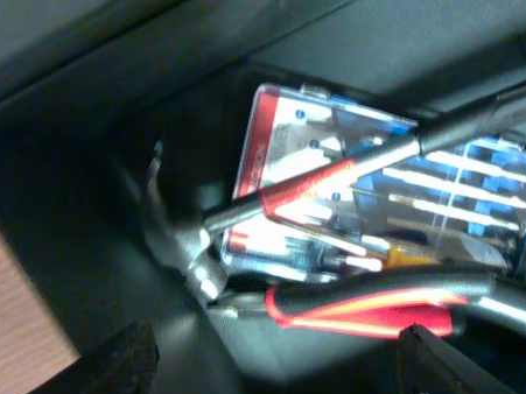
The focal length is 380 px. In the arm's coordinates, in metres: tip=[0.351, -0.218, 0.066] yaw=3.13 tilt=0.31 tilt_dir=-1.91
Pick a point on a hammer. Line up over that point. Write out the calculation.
Hammer: at (177, 233)
Going straight down, the gripper lands at: (259, 265)
Gap right in the image ≈ -0.032 m
Gap up in the image ≈ 0.017 m
Image right, in the arm's axes = (cos(yaw), sin(yaw)) = (cos(3.13), sin(3.13)) = (-1.000, 0.012)
Image up, in the arm's axes = (-sin(yaw), cos(yaw)) = (-0.012, -1.000)
Move = gap right × image right + gap up × image up = -0.032 × (-1.000, 0.012) + 0.017 × (-0.012, -1.000) = (0.032, -0.017) m
Target = tip + move = (0.351, -0.218) + (0.032, -0.017) = (0.383, -0.235) m
Length of the move = √(0.032² + (-0.017)²) = 0.036 m
Lined up before moving (within 0.02 m)? 0.036 ≥ 0.02, so no
